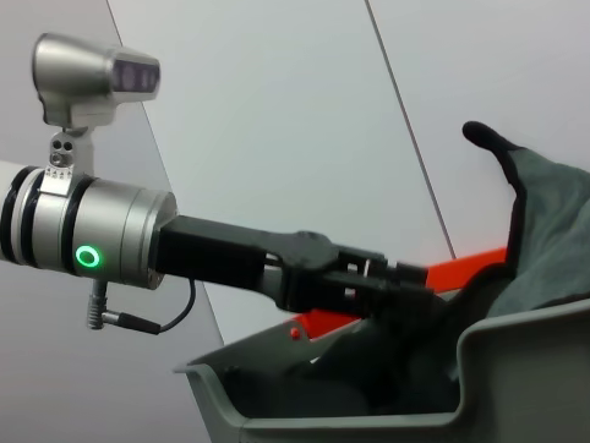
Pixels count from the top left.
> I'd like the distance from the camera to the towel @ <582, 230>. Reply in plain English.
It's roughly 14.2 in from the lens.
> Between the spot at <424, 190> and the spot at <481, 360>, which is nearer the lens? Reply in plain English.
Closer: the spot at <481, 360>
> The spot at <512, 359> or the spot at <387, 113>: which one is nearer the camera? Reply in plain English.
Should be the spot at <512, 359>.
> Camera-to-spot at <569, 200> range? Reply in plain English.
Depth: 20.1 in.
